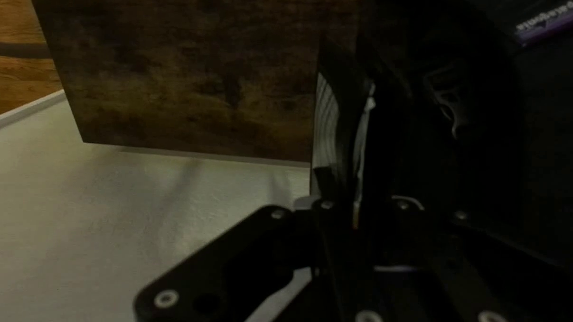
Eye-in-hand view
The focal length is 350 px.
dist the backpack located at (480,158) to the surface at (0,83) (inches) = 81.1
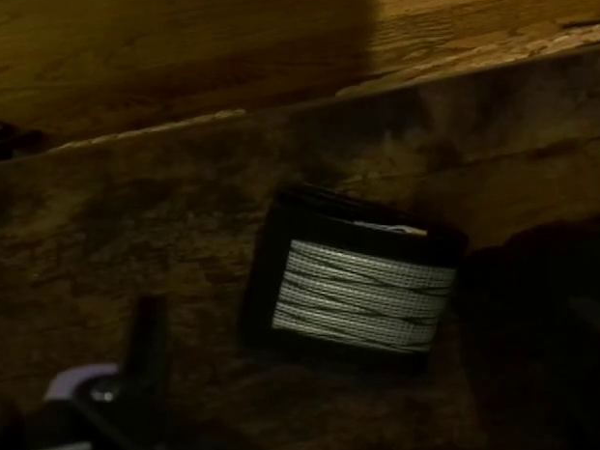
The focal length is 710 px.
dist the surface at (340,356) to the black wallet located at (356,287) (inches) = 1.8
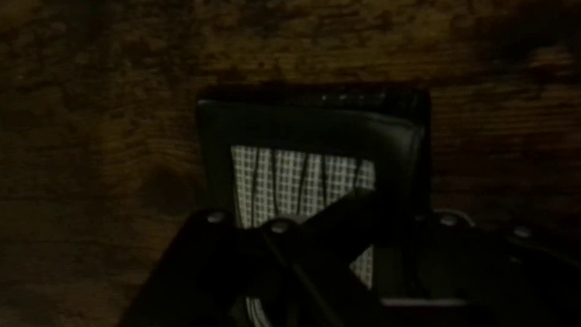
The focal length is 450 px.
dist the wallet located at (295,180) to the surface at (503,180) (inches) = 3.0
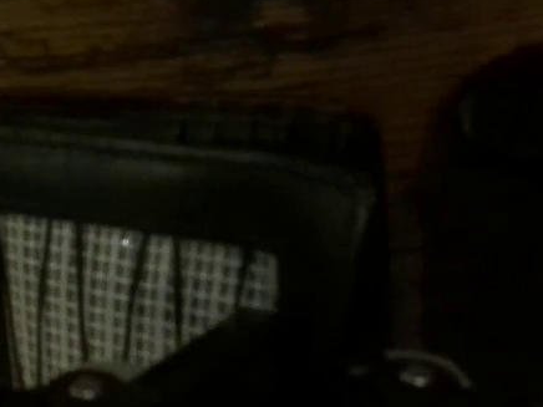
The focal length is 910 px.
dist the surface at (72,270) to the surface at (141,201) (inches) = 0.8
